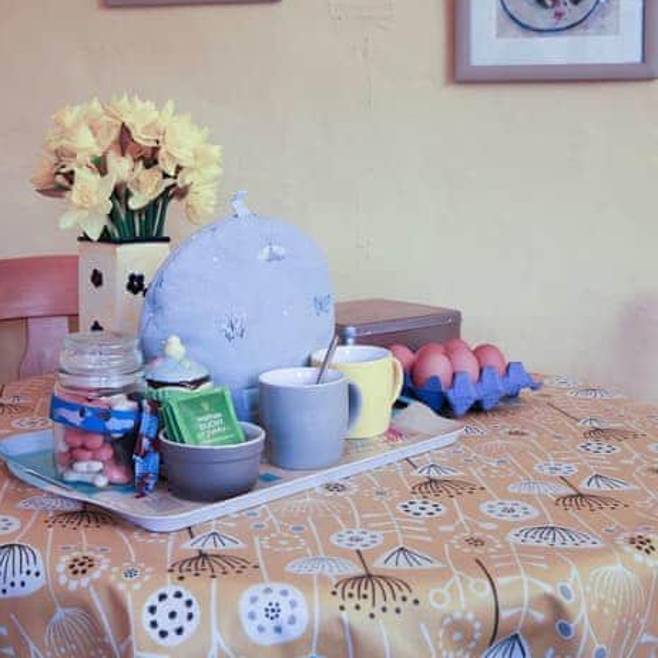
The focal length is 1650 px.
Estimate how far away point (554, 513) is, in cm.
141.1
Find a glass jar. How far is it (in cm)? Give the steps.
Pixel: (97, 408)
Endpoints: (91, 484), (103, 332)
Apparent size = sqrt((103 - 91)^2 + (484 - 332)^2) = 152 px
Physical size ≈ 13.8 cm
Distance from the camera = focal length * physical size / apparent size = 1650 * 13.8 / 152 = 149.8 cm
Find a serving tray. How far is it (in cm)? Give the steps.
Pixel: (269, 483)
Endpoints: (13, 474), (457, 436)
Apparent size = sqrt((457 - 13)^2 + (474 - 436)^2) = 446 px
Physical size ≈ 40.9 cm
Distance from the camera = focal length * physical size / apparent size = 1650 * 40.9 / 446 = 151.3 cm
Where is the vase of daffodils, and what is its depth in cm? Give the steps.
Pixel: (126, 195)
Endpoints: (106, 329), (137, 98)
Apparent size = sqrt((137 - 106)^2 + (329 - 98)^2) = 233 px
Physical size ≈ 24.2 cm
Distance from the camera = focal length * physical size / apparent size = 1650 * 24.2 / 233 = 171.4 cm
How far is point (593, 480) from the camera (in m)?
1.496
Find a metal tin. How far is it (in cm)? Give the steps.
Pixel: (396, 322)
Endpoints: (335, 319), (460, 326)
Apparent size = sqrt((460 - 335)^2 + (326 - 319)^2) = 125 px
Physical size ≈ 14.7 cm
Distance from the camera = focal length * physical size / apparent size = 1650 * 14.7 / 125 = 194.0 cm
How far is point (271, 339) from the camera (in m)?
1.616
